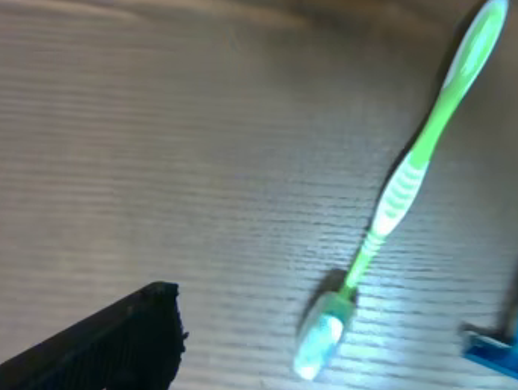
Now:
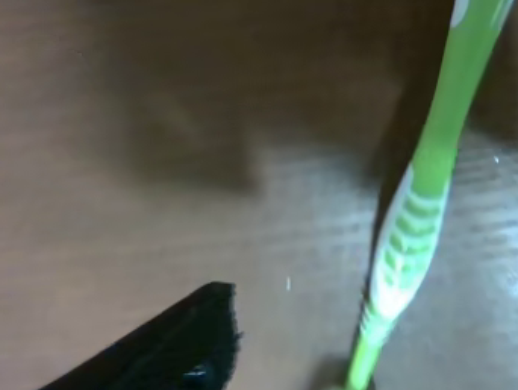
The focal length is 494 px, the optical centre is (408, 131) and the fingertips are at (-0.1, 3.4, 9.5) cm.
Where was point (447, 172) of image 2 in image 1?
[428, 157]
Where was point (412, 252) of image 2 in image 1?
[403, 197]
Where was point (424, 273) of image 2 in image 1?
[406, 211]
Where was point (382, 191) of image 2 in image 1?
[390, 168]
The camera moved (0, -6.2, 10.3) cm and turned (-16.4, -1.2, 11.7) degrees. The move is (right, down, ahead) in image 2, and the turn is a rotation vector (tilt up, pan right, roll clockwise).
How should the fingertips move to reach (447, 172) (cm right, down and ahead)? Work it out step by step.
In image 1: (428, 157)
Lens distortion: small
With the camera's turn undone = (428, 157) rotated by (16.4, 1.2, -11.7) degrees = (429, 8)
Parallax in y = 8 - 172 = -164 px
Pixels from centre = 8 - 131 = -123 px
Depth = (focal length * move down - pixels from centre * move ahead) / parallax = (494 * (-6.2) - (-123) * 10.3) / (-164) = (-3062.8 - (-1266.9)) / (-164) = -1795.9 / (-164) = 11.0 cm
Right of the camera = (x - centre x) * depth / focal length = (447 - 408) * 11.0 / 494 = 0.9 cm
Down from the camera = (y - centre y) * depth / focal length = (172 - 131) * 11.0 / 494 = 0.9 cm
From the fingertips = (right, down, depth) - fingertips = (0.9, 0.9, 11.0) - (-0.1, 3.4, 9.5) = (1.0, -2.5, 1.5) cm
If I closed now, would that point be between the fingertips? no
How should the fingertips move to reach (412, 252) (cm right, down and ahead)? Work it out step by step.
In image 1: (403, 197)
Lens distortion: small
With the camera's turn undone = (403, 197) rotated by (16.4, 1.2, -11.7) degrees = (412, 54)
Parallax in y = 54 - 252 = -198 px
Pixels from centre = 54 - 131 = -77 px
Depth = (focal length * move down - pixels from centre * move ahead) / parallax = (494 * (-6.2) - (-77) * 10.3) / (-198) = (-3062.8 - (-793.1)) / (-198) = -2269.7 / (-198) = 11.5 cm
Right of the camera = (x - centre x) * depth / focal length = (412 - 408) * 11.5 / 494 = 0.1 cm
Down from the camera = (y - centre y) * depth / focal length = (252 - 131) * 11.5 / 494 = 2.8 cm
From the fingertips = (right, down, depth) - fingertips = (0.1, 2.8, 11.5) - (-0.1, 3.4, 9.5) = (0.2, -0.6, 2.0) cm
If I closed now, would that point be between the fingertips? no
